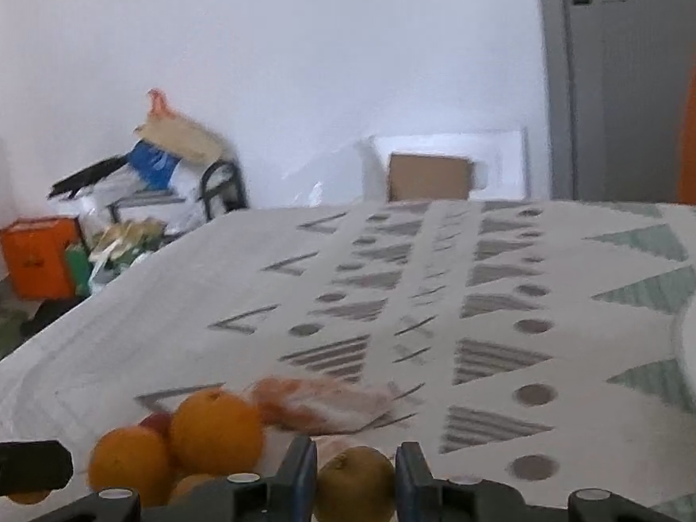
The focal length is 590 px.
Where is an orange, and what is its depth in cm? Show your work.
Location: (217, 430)
Edges: (170, 432), (263, 432)
Apparent span = 263 − 170 = 93 px
Physical span ≈ 3.9 cm
Distance from the camera = focal length × physical span / apparent span = 590 × 3.9 / 93 = 24.7 cm
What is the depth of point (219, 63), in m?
1.803
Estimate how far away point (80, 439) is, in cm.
28.1
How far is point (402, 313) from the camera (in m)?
0.338
